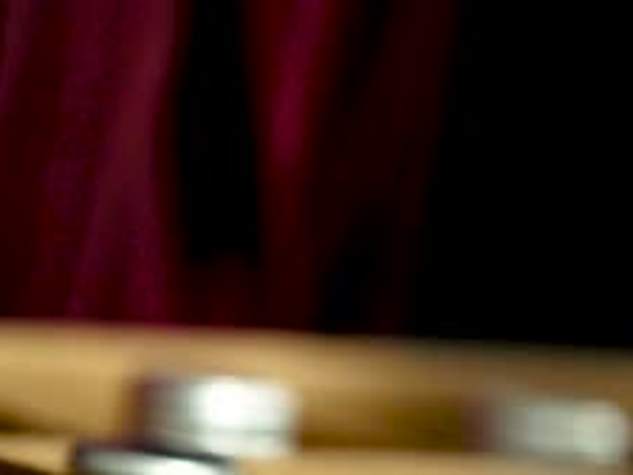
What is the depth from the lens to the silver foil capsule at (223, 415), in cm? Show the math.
Edge pixels: (131, 404), (298, 420)
True span across the view ≈ 2.4 cm
Span in pixels = sqrt((298 - 131)^2 + (420 - 404)^2) = 168 px
Focal length ≈ 4280 px
Depth = focal length * true span / span in pixels = 4280 * 2.4 / 168 = 61.1 cm
